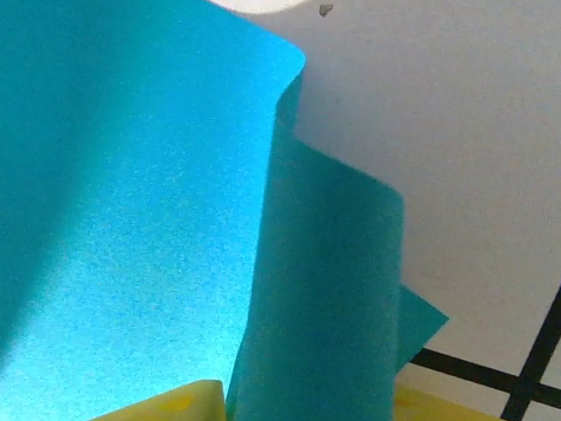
<question>Give me the range from the camera to the sheet at (71, 214). Use cm.</question>
<answer>9.7</answer>
<question>depth from camera for pixel (432, 127)
Use cm.</question>
<answer>8.2</answer>
<question>How far back from the lens is pixel (523, 87) in cm?</question>
<answer>7.8</answer>
